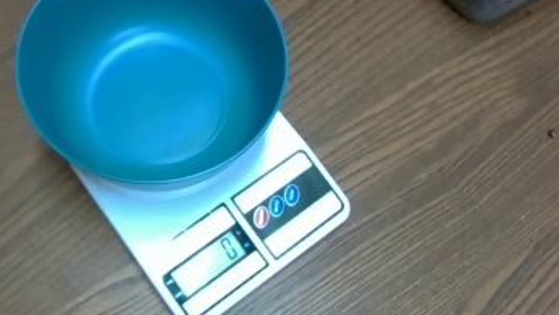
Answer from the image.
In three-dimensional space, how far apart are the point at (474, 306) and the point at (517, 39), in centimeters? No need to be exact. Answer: They're about 25 cm apart.
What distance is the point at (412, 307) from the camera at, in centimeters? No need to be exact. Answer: Roughly 39 cm.
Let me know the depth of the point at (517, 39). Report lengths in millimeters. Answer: 496 mm from the camera.
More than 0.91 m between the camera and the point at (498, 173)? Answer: no
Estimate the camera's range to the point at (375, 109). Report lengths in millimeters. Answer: Its depth is about 449 mm.
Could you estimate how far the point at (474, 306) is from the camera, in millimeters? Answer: Around 398 mm.
